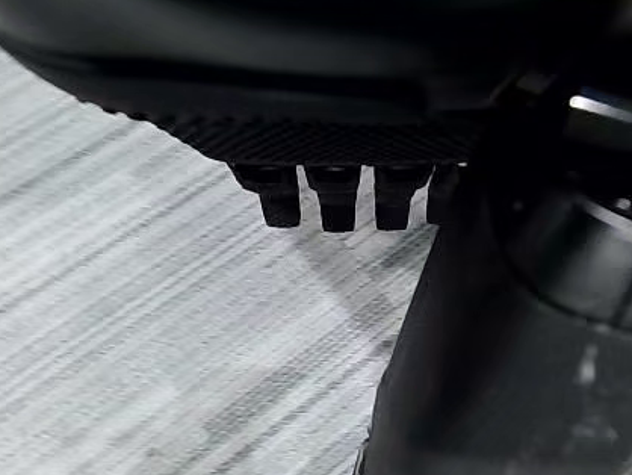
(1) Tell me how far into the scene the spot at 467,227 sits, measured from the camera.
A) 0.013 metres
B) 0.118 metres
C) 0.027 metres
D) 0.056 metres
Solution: D) 0.056 metres
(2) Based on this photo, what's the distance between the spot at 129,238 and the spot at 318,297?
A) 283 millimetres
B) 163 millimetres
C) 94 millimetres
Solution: A) 283 millimetres
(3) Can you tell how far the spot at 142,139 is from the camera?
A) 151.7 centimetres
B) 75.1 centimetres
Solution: B) 75.1 centimetres
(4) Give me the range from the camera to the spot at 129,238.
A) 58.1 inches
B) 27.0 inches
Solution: B) 27.0 inches
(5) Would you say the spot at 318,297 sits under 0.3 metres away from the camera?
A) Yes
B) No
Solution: B) No
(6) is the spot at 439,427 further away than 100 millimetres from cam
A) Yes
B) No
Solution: B) No
